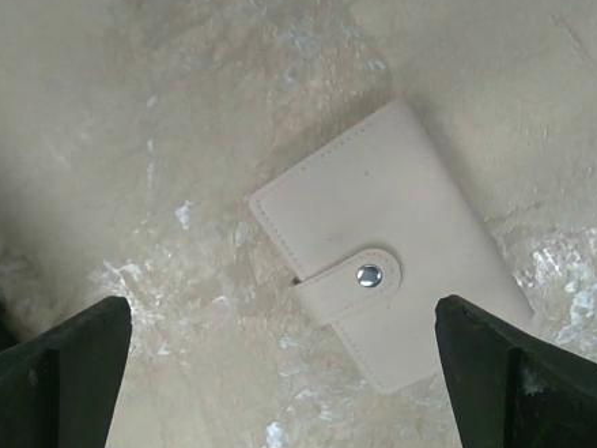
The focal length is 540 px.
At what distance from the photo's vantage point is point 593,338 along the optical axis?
0.752ft

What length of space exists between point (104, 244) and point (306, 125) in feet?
0.36

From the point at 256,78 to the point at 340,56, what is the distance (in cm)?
3.6

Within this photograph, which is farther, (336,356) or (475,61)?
(336,356)

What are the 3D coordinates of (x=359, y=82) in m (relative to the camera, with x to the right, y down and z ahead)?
(0.025, -0.057, 0.221)

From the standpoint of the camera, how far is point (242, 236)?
0.790ft

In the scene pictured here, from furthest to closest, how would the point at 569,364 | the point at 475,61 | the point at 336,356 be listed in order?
the point at 336,356 > the point at 475,61 > the point at 569,364

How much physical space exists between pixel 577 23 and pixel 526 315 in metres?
0.11

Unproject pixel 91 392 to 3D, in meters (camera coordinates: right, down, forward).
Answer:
(-0.047, 0.038, 0.117)

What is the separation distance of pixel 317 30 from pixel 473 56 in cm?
6.2

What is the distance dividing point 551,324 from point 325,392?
0.346 feet

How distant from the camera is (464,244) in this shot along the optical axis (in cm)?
21.6

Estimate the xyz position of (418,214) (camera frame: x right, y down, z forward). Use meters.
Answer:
(0.048, -0.004, 0.215)

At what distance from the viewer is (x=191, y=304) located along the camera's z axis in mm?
251

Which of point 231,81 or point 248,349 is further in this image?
point 248,349

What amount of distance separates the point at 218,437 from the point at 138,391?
0.05 m

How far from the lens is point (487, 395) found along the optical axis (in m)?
0.11

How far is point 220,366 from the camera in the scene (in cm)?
25.6

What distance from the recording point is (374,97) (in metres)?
0.22

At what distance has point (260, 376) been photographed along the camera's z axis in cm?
25.4

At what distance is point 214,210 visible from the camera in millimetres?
240

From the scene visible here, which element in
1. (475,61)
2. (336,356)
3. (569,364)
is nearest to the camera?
(569,364)

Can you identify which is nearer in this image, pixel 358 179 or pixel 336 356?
pixel 358 179
